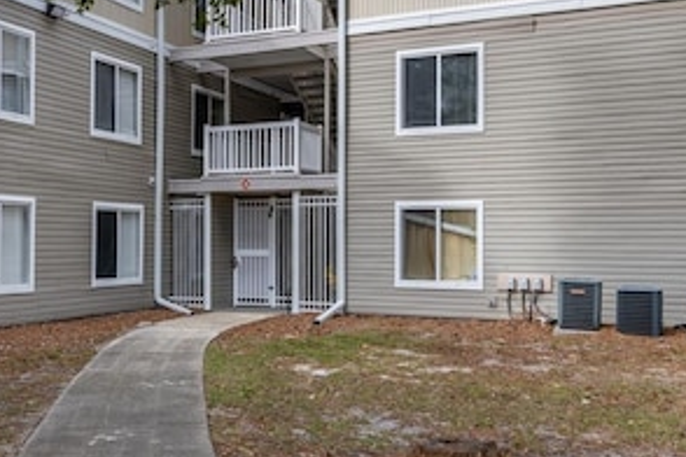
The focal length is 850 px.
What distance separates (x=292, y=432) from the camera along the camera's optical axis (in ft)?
22.5

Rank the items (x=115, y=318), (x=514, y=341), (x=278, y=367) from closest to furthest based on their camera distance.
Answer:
(x=278, y=367) → (x=514, y=341) → (x=115, y=318)

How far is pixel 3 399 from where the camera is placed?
7845 mm

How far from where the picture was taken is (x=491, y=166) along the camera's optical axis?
1459cm

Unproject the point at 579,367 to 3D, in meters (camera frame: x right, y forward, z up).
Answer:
(2.74, 10.53, -1.61)

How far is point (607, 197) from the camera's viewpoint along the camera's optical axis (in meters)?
13.9

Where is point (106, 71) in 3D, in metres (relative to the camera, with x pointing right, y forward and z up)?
(-4.56, 15.86, 3.03)

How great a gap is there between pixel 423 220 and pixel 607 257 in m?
3.04

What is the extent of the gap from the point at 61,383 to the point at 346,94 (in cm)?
851

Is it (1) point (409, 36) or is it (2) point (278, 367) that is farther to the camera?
(1) point (409, 36)

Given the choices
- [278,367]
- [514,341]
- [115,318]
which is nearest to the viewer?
[278,367]

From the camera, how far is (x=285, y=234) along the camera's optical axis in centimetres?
1742

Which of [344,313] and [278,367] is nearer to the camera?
[278,367]

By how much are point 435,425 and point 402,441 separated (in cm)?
64

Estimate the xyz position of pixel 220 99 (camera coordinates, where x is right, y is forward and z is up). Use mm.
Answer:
(-2878, 19585, 3034)

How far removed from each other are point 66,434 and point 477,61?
406 inches

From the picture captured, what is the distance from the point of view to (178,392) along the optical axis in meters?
8.29

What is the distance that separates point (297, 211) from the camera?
641 inches

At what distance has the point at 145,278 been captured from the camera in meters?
16.9

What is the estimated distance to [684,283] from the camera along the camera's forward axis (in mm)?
13413

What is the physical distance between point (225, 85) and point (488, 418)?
12877 millimetres

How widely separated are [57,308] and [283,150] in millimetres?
5259
